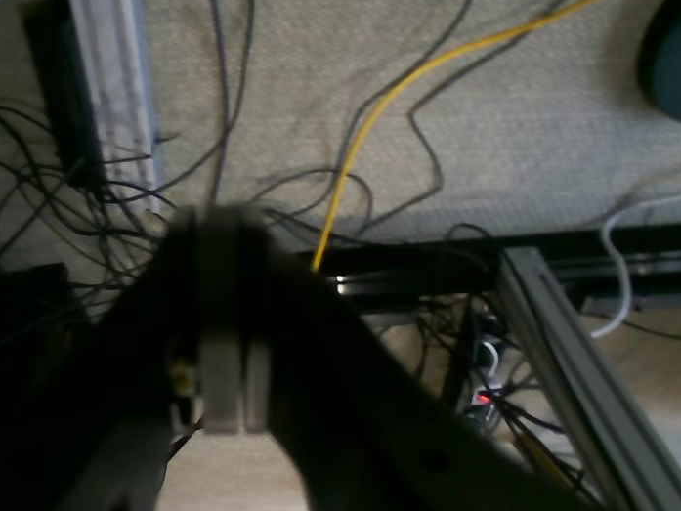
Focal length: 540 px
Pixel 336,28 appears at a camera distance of 0.561 meters.
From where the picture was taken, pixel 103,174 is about 0.592 meters away.
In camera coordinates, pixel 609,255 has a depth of 0.792 meters.
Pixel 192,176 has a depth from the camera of 0.642 meters.
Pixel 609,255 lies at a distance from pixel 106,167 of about 0.659 meters.
